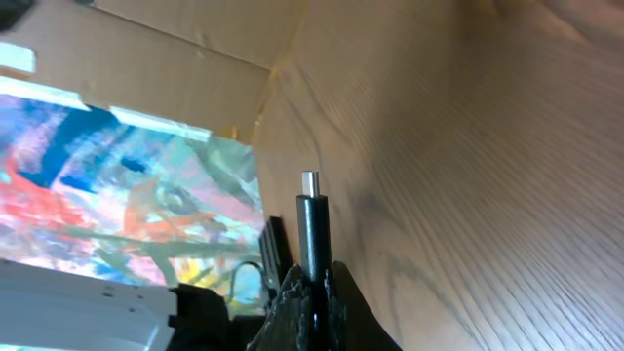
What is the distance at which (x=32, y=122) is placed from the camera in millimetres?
722

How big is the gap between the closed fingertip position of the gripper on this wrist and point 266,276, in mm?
438

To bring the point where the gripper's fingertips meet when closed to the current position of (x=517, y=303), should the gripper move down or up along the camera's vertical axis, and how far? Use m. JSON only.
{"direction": "down", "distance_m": 0.045}

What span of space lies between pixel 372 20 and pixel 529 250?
1.101ft

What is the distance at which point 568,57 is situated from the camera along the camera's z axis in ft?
0.635

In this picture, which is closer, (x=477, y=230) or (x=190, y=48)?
(x=477, y=230)

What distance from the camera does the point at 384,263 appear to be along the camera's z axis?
30.3cm

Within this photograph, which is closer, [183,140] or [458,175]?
[458,175]

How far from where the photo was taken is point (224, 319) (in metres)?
0.348

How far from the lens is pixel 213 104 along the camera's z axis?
784mm

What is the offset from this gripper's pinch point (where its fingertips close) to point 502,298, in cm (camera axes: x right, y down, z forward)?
(12.4, 4.5, 10.5)

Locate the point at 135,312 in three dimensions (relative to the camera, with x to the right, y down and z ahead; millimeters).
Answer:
(-169, 135, 304)

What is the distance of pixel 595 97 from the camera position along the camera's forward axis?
0.177 meters

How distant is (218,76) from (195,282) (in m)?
0.797

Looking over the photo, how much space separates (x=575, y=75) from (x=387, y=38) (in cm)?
22.3

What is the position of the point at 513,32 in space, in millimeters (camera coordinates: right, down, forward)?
(150, -104, 230)

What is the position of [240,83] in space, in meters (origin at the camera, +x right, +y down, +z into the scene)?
(-0.167, -0.220, 0.767)

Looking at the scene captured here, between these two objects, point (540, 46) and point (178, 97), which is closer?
point (540, 46)

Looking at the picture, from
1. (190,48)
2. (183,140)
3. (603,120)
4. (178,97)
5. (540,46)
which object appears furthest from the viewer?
(183,140)

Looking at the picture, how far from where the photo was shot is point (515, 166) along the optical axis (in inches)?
8.26

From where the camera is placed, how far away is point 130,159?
0.832 meters

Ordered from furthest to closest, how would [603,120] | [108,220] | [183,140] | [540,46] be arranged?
[108,220] > [183,140] > [540,46] > [603,120]

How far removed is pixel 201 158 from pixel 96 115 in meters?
0.265

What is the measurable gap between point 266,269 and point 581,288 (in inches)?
16.53

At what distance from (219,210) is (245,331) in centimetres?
68.0

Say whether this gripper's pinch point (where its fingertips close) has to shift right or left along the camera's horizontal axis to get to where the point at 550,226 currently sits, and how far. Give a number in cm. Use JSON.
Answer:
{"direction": "right", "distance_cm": 14.2}

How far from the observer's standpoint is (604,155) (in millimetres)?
169
